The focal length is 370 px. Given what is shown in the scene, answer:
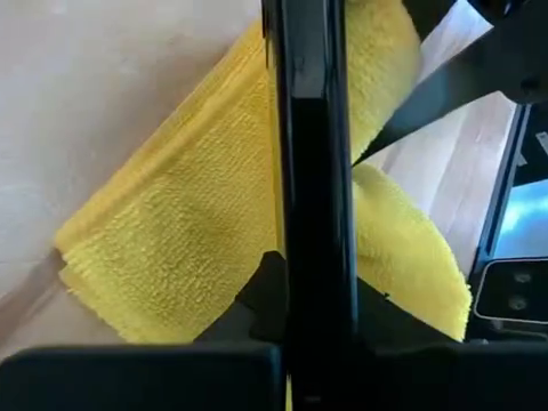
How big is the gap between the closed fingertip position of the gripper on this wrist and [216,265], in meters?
0.041

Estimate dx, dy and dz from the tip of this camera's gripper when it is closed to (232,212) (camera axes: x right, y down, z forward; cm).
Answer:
(-2.4, -1.7, 3.1)

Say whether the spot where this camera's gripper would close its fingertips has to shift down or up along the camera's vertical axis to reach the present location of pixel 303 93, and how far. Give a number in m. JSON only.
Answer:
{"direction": "up", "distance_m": 0.039}

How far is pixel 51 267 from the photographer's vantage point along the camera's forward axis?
0.114m

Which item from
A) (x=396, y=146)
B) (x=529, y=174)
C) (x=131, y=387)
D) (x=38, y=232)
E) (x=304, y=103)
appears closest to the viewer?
(x=131, y=387)

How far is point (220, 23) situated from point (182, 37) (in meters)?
0.024

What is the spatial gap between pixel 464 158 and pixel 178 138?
224 millimetres

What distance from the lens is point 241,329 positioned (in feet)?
0.206

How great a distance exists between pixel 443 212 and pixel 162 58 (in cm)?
19.2

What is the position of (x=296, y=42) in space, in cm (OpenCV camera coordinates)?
(0.4, -2.7, 6.0)

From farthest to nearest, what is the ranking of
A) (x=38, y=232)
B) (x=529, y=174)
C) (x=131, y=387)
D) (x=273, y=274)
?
(x=529, y=174), (x=38, y=232), (x=273, y=274), (x=131, y=387)

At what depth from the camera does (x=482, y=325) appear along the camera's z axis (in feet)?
0.678

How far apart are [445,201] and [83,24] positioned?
22.6cm

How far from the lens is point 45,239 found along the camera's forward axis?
0.377 ft

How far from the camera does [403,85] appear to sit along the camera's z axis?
0.107 meters

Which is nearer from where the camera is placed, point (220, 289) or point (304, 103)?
point (304, 103)

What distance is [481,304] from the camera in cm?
21.6

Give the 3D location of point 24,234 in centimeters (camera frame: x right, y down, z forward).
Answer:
(-7.7, 0.9, 11.2)

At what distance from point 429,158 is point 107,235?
0.681 ft

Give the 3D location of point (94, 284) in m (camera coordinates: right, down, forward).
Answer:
(-0.059, 0.026, 0.119)

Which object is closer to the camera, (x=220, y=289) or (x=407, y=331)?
(x=407, y=331)

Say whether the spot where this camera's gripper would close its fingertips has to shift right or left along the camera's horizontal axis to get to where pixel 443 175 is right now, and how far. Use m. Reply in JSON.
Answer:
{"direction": "right", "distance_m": 0.107}

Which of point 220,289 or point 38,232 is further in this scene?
point 220,289

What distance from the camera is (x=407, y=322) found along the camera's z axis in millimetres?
66

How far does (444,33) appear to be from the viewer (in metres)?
0.303

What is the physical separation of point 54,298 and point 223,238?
2.29 inches

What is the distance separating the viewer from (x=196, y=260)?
13.5cm
